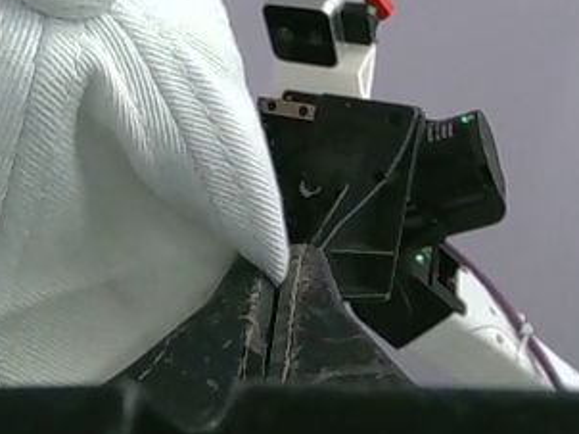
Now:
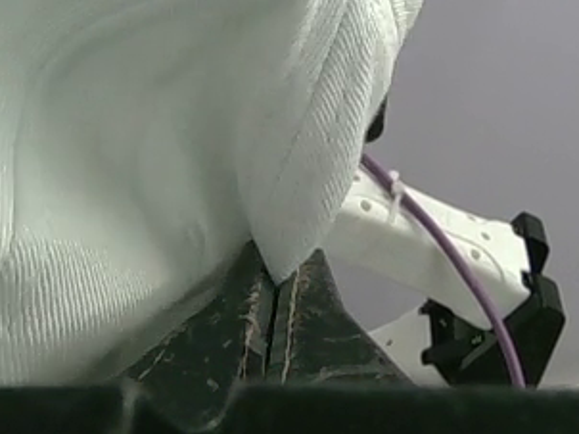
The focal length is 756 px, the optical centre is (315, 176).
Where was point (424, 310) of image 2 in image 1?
hidden
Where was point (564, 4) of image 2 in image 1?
out of view
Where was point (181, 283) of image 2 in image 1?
hidden
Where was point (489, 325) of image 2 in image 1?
out of view
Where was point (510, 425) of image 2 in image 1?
on the gripper
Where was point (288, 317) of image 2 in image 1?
on the gripper
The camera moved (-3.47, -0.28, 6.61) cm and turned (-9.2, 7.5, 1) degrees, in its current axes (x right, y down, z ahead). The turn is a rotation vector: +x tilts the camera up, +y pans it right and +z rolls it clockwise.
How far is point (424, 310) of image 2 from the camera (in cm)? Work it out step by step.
Same point in image 1: hidden, so can't triangulate
Estimated depth ≈ 59.6 cm
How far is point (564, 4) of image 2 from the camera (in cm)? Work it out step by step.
Same point in image 1: out of view, so can't triangulate
Estimated depth ≈ 77.3 cm
